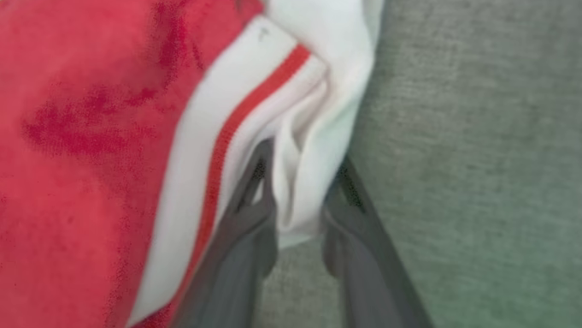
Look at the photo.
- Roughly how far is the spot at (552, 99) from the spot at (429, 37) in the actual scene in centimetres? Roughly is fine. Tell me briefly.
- 3 cm or so.
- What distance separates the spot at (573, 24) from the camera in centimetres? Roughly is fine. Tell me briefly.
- Roughly 8 cm.
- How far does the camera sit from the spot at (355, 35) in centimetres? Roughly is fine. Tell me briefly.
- That's 8 cm.
